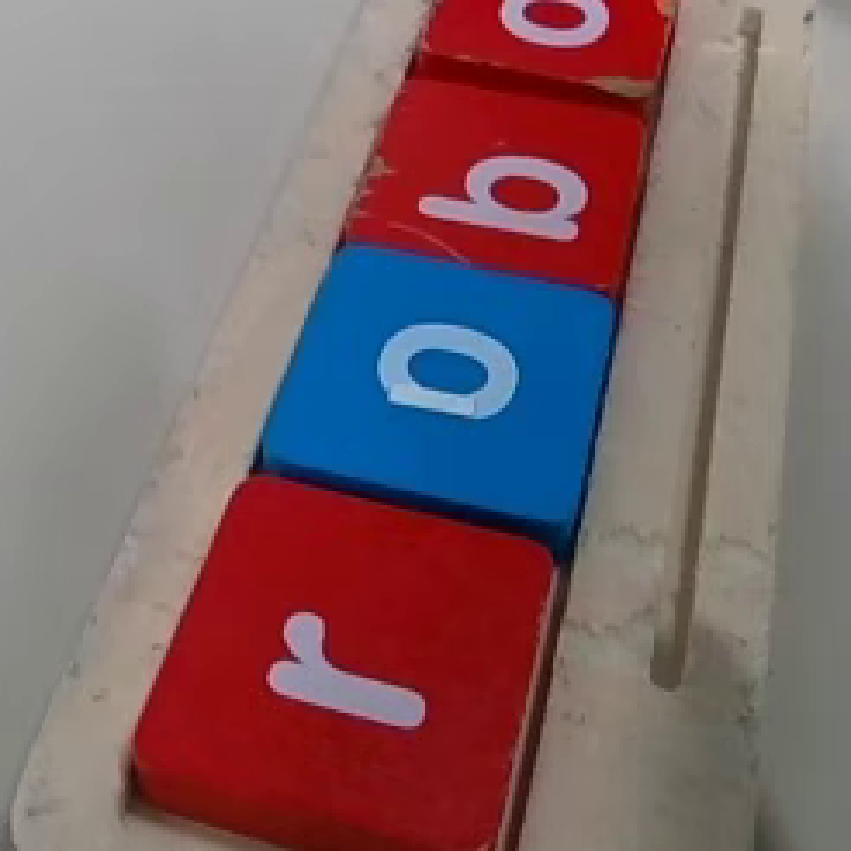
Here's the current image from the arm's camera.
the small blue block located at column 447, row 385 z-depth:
13.8 centimetres
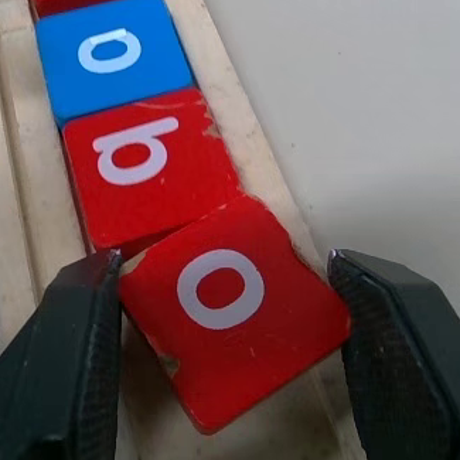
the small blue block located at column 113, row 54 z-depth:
12.5 centimetres
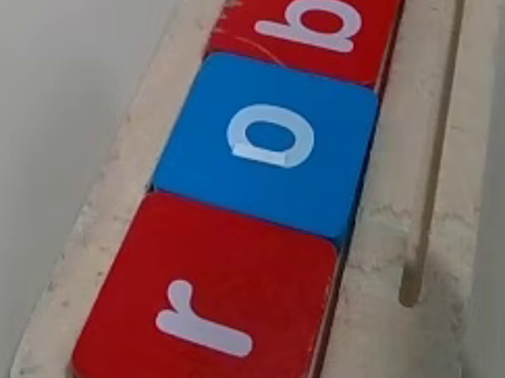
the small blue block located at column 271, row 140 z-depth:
13.3 centimetres
